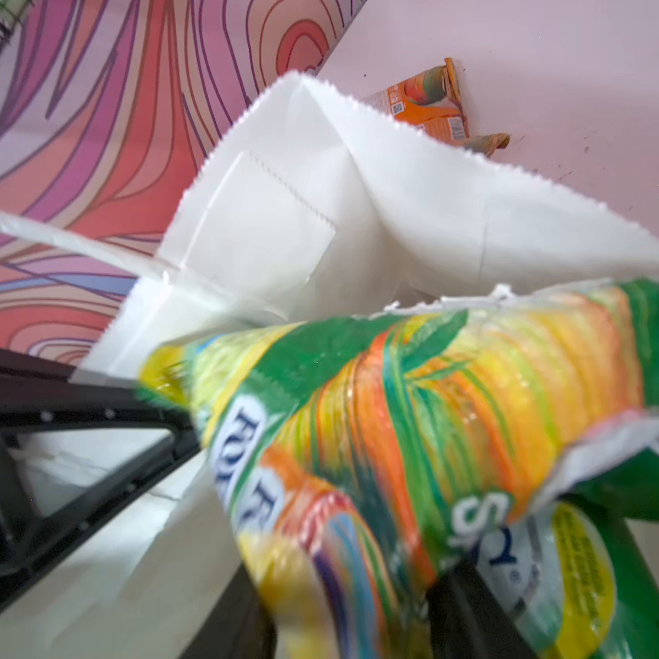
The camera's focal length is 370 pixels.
end-effector offset to the bag at column 326, row 199:
left by 0.2in, up by 2.6in, forward by 2.8in
end-effector offset to the green pouch at column 411, row 400:
right by 0.5in, up by 1.7in, back by 0.2in
